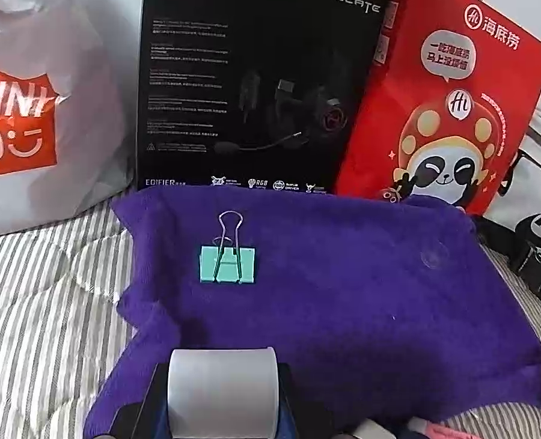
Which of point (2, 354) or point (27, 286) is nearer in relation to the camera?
point (2, 354)

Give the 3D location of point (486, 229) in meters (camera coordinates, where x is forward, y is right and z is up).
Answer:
(0.427, 0.285, -0.002)

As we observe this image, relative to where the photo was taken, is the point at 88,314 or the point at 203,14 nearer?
the point at 88,314

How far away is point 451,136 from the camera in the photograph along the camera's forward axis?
0.362 meters

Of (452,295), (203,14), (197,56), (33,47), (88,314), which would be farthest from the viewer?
(452,295)

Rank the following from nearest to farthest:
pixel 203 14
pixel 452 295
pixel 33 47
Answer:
pixel 33 47 → pixel 203 14 → pixel 452 295

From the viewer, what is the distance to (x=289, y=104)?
333 mm

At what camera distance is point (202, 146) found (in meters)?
0.340

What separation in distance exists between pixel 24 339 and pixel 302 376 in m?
0.193

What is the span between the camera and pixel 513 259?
404mm

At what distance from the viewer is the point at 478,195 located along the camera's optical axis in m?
0.432

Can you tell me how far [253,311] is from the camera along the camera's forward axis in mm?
261

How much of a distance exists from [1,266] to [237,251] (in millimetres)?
199

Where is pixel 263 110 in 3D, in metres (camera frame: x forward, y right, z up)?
(0.332, -0.004, 0.101)

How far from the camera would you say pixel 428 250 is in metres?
0.372

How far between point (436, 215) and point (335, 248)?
13.3 cm

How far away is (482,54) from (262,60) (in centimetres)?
23.4

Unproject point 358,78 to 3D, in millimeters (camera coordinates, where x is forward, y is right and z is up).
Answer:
(329, 86, 136)

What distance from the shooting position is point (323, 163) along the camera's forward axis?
1.248ft

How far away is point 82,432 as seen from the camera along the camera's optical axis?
165 millimetres

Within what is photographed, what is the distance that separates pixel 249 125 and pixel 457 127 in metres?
0.224

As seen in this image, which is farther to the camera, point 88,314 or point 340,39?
point 340,39

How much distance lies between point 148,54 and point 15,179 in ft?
0.481
